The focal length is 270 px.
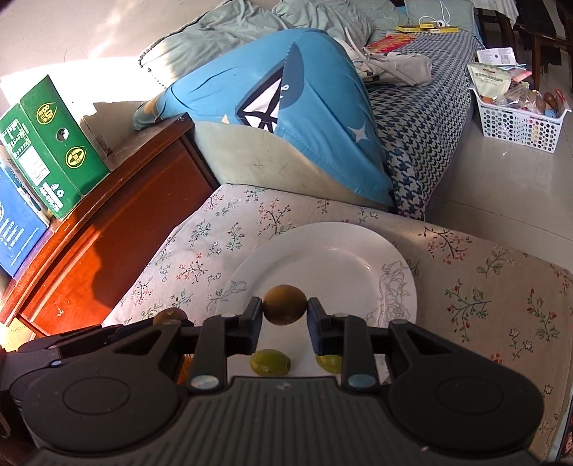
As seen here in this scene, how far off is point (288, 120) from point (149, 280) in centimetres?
32.1

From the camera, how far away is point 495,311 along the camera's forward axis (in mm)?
170

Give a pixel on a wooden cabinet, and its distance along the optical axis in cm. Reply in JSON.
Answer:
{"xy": [118, 222], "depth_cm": 37.9}

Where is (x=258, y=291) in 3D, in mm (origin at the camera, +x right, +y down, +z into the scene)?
(-26, 55, 288)

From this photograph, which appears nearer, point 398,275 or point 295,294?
point 295,294

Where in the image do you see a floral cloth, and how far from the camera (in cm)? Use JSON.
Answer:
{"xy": [484, 280], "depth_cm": 19.0}

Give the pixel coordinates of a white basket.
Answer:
[516, 122]

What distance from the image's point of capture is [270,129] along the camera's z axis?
29.8 centimetres

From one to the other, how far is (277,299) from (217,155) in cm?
36.6

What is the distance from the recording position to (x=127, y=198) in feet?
1.25

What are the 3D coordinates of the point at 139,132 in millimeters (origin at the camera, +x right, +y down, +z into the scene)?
(-347, -263, 543)

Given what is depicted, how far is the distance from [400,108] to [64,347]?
537 millimetres

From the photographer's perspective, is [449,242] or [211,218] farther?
[211,218]

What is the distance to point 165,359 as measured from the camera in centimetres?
6.8

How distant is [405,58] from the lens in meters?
0.40

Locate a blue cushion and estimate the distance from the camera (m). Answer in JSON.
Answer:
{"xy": [287, 118], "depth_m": 0.273}

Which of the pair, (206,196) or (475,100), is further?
(475,100)

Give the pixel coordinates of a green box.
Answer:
[54,143]

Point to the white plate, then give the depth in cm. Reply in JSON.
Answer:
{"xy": [330, 251], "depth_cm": 28.3}

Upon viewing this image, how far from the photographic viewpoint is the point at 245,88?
27.6cm

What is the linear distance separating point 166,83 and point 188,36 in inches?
6.65

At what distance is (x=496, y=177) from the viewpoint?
666 millimetres

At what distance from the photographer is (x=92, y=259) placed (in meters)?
0.36
